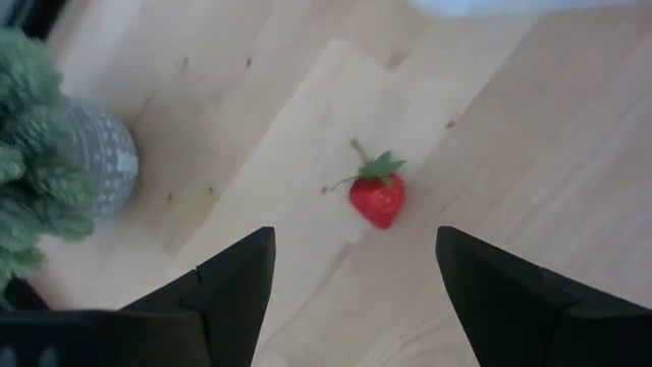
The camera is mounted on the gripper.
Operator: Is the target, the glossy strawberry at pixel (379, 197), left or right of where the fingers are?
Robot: Right.
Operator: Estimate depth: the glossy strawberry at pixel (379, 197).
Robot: 179mm.
